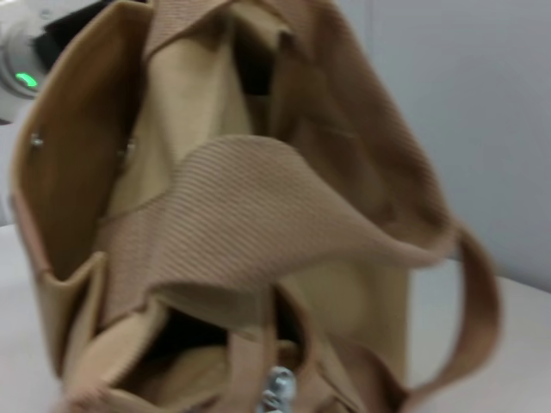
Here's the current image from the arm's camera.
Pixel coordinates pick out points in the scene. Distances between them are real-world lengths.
Can you estimate how far pixel (28, 294) is from pixel (479, 392)? Tell me briefly.
=> As the crow flies, pixel (479, 392) to pixel (28, 294) is 53.8 centimeters.
what depth is pixel (28, 294) at
Tell me briefly.
=> The z-distance from the camera to pixel (28, 294) is 66.8 centimeters.
From the camera, how far is pixel (441, 158)? Tell me briefly.
=> The camera is separated from pixel (441, 158) by 68.1 centimeters.
